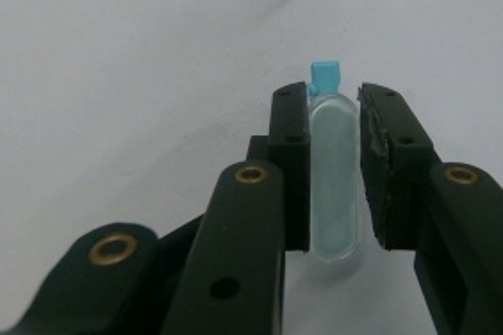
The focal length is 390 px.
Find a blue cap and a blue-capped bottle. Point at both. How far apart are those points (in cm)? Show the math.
Blue cap: at (325, 68), depth ≈ 10.4 cm
Blue-capped bottle: at (332, 113), depth ≈ 10.0 cm
Offset across the image ≈ 1.2 cm
Depth offset = 10.4 - 10.0 = 0.4 cm
Distance = √(offset across the image² + depth offset²) = √(1.2² + 0.4²) = 1.3 cm
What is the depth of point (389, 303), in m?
0.12
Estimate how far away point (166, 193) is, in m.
0.13
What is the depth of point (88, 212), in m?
0.12
